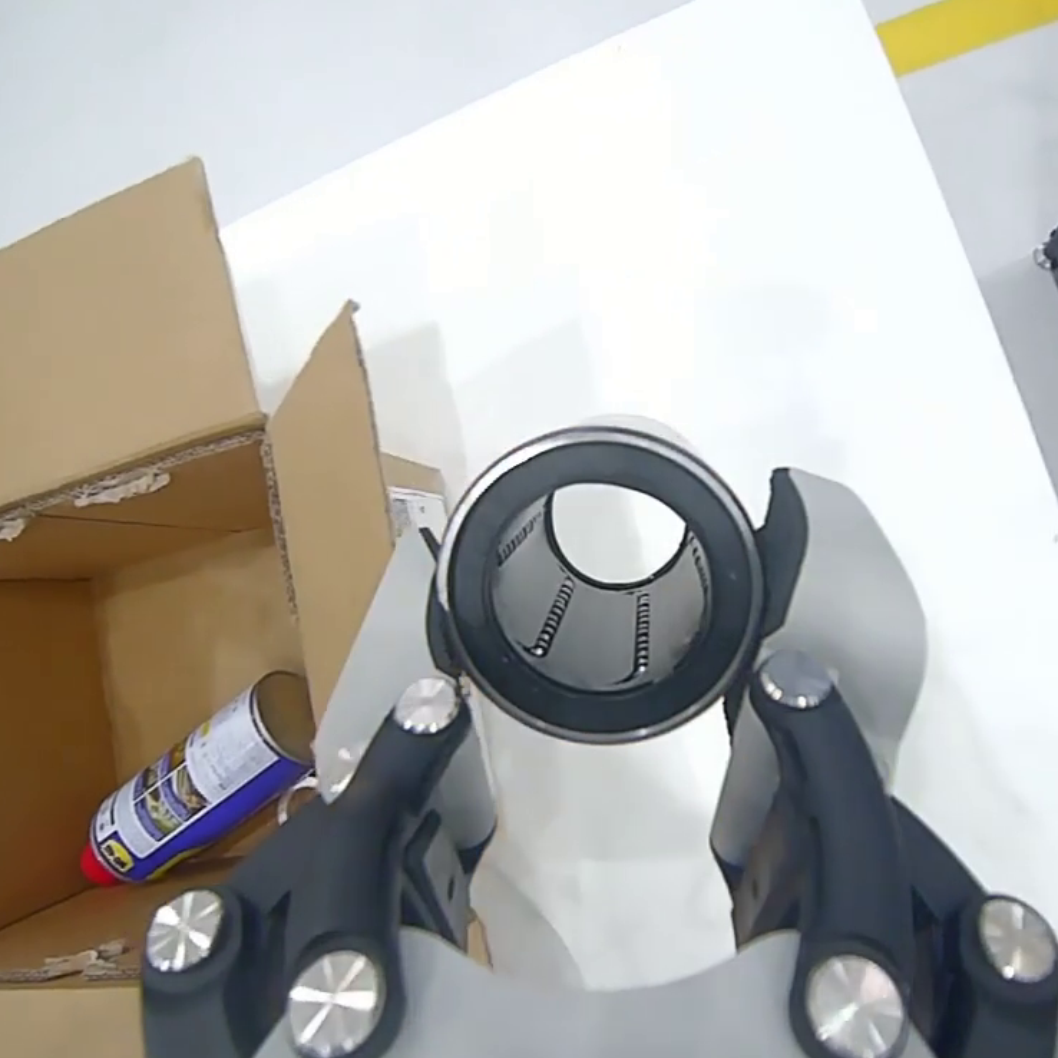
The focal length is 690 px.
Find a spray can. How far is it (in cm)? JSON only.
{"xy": [250, 749], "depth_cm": 39.7}
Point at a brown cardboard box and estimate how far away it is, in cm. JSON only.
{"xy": [78, 528], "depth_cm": 37.8}
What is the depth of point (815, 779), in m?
0.08
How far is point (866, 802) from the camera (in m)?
0.07
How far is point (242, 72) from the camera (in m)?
1.34
